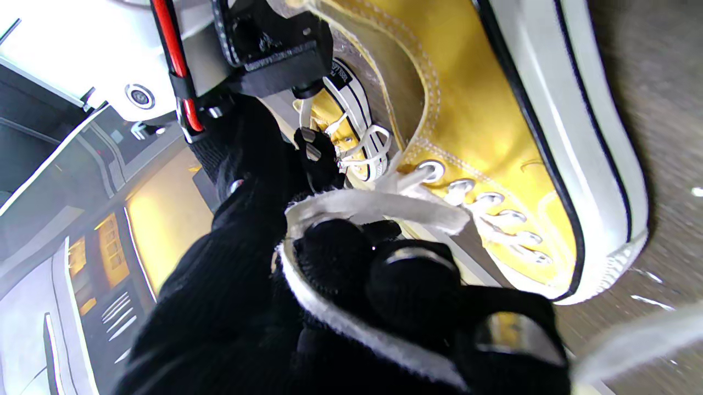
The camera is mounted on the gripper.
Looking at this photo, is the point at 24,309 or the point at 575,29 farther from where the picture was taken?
point at 24,309

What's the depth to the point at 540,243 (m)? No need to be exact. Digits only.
0.15

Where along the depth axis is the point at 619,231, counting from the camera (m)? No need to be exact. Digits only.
0.12

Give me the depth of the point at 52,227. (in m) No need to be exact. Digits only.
0.84

